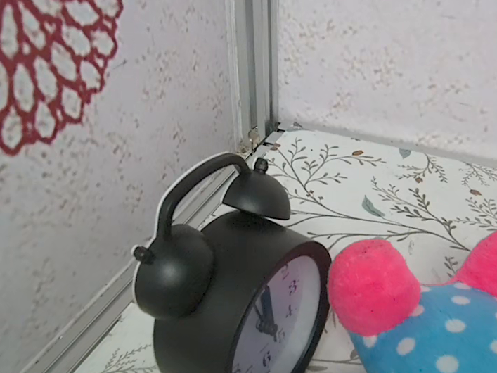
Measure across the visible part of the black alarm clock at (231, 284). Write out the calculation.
Physical span ≈ 7.7 cm
Edges: (153, 339), (302, 235)
Apparent span = √((302 - 153)² + (339 - 235)²) = 182 px
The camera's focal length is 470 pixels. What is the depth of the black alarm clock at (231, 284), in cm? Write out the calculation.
Depth = focal length · physical span / apparent span = 470 · 7.7 / 182 = 19.9 cm
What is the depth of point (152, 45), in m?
0.34
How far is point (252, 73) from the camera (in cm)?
45.6
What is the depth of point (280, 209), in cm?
21.9
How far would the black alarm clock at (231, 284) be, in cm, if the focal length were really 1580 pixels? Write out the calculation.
Depth = focal length · physical span / apparent span = 1580 · 7.7 / 182 = 66.8 cm
